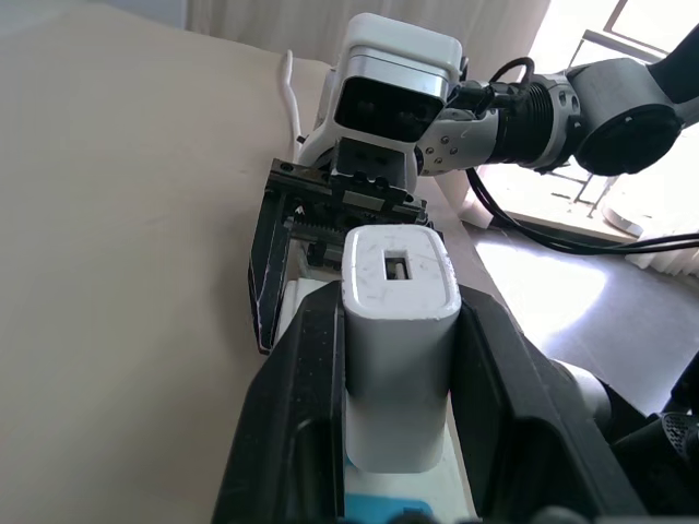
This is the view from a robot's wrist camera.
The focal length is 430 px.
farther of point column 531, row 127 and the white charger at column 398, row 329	Point column 531, row 127
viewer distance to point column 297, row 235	206 mm
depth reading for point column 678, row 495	290 mm
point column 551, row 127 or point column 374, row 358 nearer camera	Point column 374, row 358
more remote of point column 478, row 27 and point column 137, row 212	Point column 478, row 27
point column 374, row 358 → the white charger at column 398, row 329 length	9 mm
